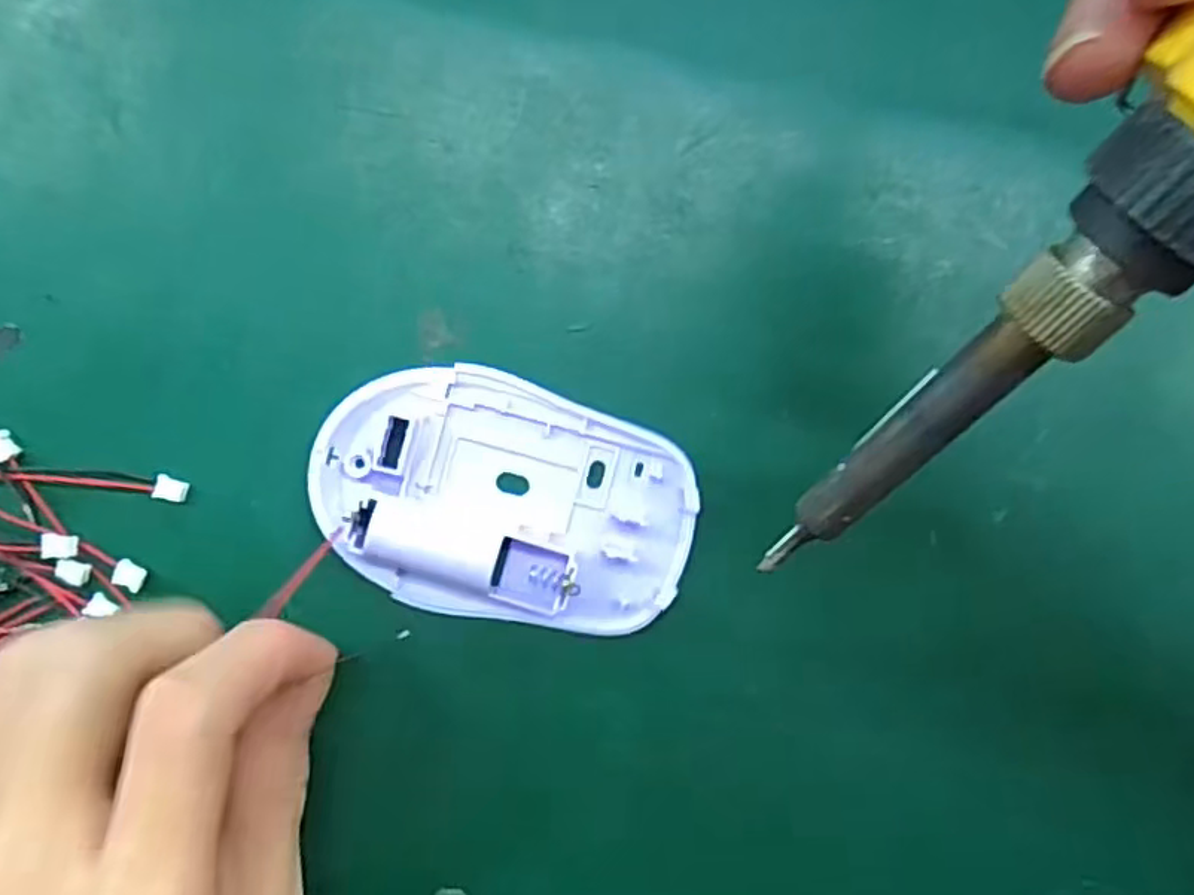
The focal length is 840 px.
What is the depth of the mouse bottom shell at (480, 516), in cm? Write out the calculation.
Endpoints: (308, 454), (691, 550)
Real size ~ 10.2 cm
Size in pixels = sqrt((691 - 308)**2 + (550 - 454)**2) = 395 px
Depth = focal length * real size / size in pixels = 840 * 10.2 / 395 = 21.7 cm
